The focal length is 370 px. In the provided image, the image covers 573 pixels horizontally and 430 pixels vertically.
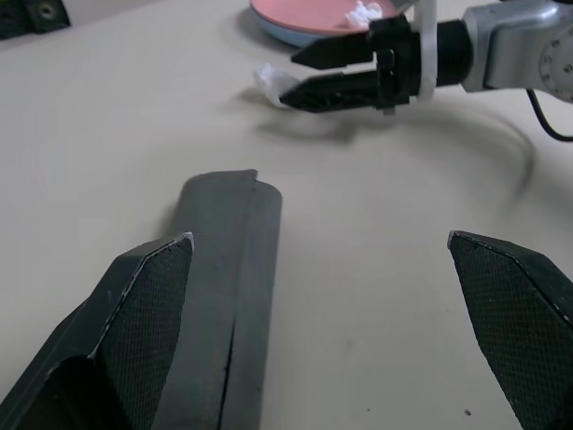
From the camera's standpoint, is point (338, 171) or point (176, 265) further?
point (338, 171)

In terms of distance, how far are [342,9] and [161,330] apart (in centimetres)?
51.7

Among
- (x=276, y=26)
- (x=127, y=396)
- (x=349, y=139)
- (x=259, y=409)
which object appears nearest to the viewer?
(x=127, y=396)

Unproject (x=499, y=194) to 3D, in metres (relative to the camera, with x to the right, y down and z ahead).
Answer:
(0.155, -0.015, 0.264)

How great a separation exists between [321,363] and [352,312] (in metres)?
0.03

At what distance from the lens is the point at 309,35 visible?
393mm

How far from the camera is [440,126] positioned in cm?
32.0

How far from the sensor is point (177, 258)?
9.2 centimetres

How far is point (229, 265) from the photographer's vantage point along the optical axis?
178 mm

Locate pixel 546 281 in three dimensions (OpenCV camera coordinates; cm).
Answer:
(4.9, 1.2, 6.8)

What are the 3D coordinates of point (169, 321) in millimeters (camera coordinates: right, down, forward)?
(-27, 24, 84)

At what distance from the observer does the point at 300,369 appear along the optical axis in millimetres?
179

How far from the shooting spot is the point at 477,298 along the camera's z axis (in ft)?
0.29

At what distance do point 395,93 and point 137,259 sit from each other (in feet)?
0.80

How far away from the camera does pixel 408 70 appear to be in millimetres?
263

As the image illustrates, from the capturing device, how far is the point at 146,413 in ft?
0.23

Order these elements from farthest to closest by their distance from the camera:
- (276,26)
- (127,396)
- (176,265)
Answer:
(276,26), (176,265), (127,396)

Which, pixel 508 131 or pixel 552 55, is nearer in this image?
pixel 552 55

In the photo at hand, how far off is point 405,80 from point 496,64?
0.230 ft

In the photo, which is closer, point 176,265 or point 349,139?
point 176,265

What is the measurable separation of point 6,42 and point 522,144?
0.55 meters

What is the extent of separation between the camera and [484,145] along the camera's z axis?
11.93 inches

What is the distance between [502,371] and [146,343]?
0.244 ft
